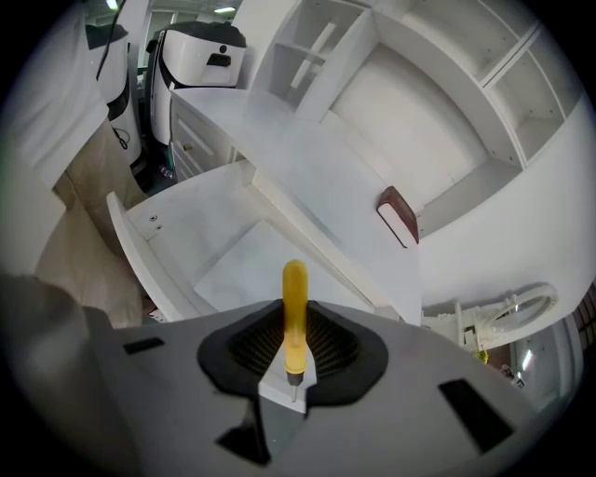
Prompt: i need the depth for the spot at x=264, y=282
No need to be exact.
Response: approx. 0.26 m

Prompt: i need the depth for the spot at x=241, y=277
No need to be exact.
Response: approx. 0.24 m

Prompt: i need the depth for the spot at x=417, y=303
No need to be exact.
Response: approx. 0.29 m

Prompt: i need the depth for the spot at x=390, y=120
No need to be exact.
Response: approx. 0.46 m

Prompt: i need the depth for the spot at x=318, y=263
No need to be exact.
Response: approx. 0.34 m

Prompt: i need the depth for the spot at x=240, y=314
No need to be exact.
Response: approx. 0.08 m

